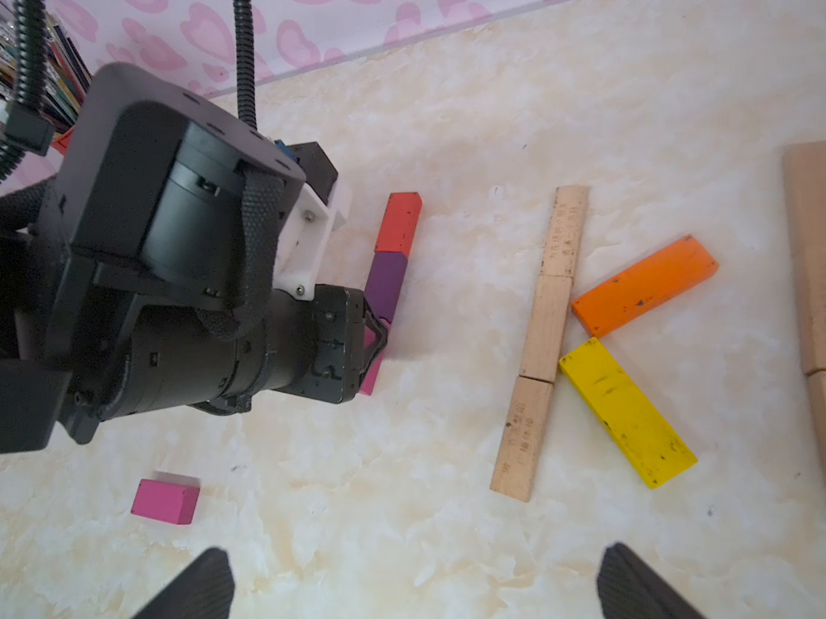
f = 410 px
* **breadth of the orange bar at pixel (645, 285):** 31 mm
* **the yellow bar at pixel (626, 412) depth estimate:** 256 mm
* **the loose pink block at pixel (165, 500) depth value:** 357 mm
